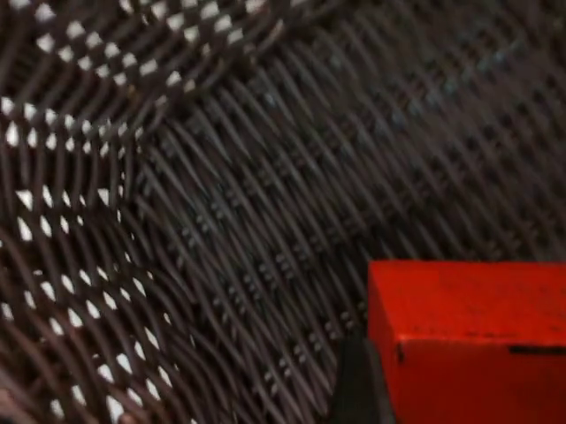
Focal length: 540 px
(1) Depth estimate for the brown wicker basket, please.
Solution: 15.7 centimeters
